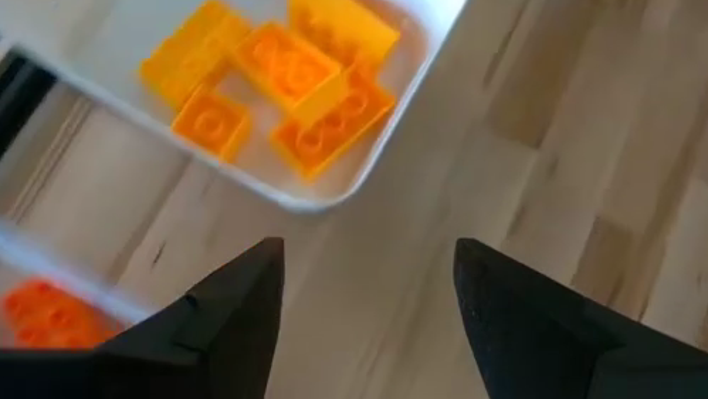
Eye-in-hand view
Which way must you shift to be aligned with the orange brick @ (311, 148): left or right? Left
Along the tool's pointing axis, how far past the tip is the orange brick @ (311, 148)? 13 cm
